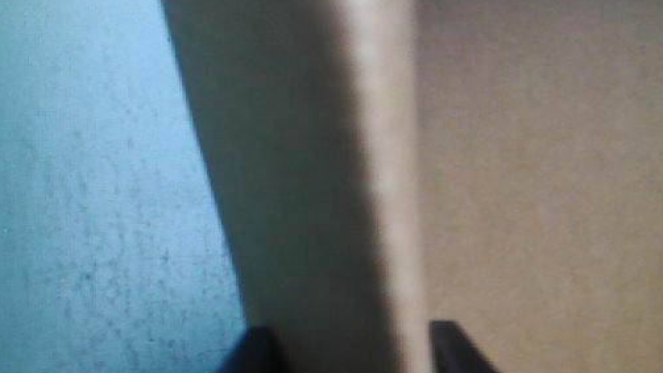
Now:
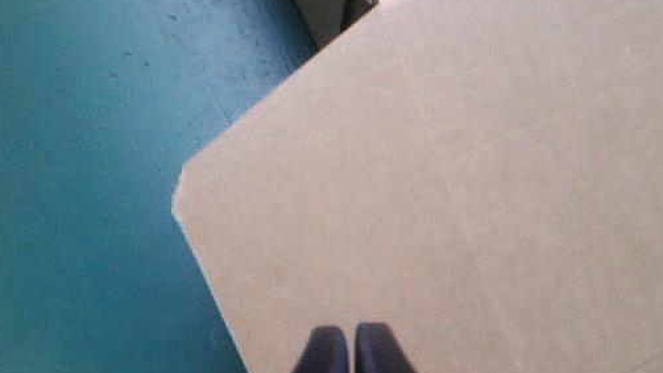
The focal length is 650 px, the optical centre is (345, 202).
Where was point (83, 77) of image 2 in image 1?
out of view
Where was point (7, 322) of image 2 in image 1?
out of view
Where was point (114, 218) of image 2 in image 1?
out of view
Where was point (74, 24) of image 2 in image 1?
out of view
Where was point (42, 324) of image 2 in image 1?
out of view
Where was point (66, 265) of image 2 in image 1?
out of view
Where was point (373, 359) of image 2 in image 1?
on the gripper
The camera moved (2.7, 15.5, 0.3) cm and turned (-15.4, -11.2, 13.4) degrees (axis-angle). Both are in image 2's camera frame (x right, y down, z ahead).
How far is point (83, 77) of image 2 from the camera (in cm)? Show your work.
In image 1: out of view, so can't triangulate
Depth: about 32.6 cm
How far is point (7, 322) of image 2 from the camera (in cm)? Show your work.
In image 1: out of view, so can't triangulate
Depth: about 29.9 cm
